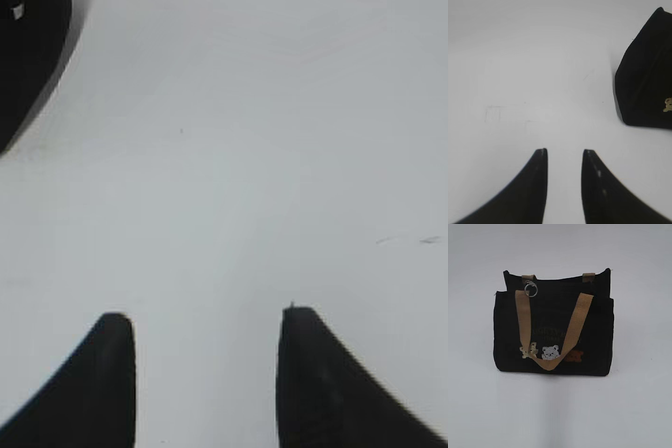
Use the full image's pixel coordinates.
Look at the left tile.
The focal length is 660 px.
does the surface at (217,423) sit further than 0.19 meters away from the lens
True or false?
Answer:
true
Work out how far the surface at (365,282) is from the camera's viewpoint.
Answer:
approximately 38.8 centimeters
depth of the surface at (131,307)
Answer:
approximately 37.5 centimeters
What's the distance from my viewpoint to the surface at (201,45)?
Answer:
approximately 50.4 centimeters
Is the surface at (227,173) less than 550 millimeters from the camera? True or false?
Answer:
true
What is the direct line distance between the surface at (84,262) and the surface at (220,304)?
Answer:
approximately 8.4 centimeters
